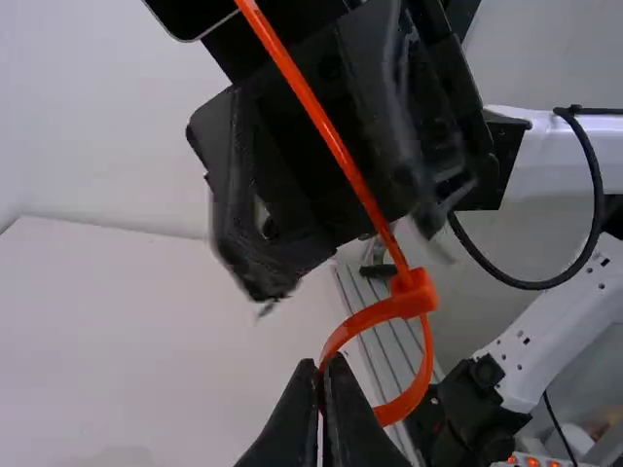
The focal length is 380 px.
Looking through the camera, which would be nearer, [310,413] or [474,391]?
[310,413]

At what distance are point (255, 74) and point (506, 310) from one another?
128.9 centimetres

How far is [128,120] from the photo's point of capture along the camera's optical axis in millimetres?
738

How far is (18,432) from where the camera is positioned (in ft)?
1.399

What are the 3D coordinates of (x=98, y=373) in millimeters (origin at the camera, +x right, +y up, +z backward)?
(-303, -186, -516)

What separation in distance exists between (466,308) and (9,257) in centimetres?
115.2

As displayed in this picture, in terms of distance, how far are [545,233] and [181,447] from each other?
1.043 meters

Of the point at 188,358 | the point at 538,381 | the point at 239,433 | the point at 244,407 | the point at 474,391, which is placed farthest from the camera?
the point at 188,358

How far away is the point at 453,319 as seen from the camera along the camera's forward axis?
1197 mm

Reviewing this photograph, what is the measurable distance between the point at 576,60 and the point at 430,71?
95.3 centimetres

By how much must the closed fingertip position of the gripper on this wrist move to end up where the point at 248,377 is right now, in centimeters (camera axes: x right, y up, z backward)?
(-10.9, -18.0, -48.1)

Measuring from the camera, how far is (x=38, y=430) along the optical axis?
43.2 centimetres

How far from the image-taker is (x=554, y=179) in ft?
0.856

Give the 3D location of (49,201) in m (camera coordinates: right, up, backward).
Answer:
(-0.570, 0.074, -0.792)

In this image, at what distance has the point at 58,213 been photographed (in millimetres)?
808

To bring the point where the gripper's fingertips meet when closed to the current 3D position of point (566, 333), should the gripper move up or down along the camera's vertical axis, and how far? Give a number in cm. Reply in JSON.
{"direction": "down", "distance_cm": 5.9}

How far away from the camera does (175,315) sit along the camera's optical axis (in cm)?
65.1

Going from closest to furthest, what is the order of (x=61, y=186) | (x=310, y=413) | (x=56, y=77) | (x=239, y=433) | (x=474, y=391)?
(x=310, y=413), (x=474, y=391), (x=239, y=433), (x=56, y=77), (x=61, y=186)

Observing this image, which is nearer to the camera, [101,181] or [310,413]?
[310,413]

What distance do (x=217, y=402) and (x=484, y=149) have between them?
1.652ft

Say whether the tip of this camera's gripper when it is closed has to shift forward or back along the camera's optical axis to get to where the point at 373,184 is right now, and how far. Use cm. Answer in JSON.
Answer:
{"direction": "forward", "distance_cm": 4.3}

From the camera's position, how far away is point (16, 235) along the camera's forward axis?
730mm

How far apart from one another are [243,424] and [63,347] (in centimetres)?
28.1

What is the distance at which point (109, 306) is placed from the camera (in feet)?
2.061

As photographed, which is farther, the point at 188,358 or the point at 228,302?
the point at 228,302

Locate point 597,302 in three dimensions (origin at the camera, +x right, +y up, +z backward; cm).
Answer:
(25.9, -6.1, -35.2)

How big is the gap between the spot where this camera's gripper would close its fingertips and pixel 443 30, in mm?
122
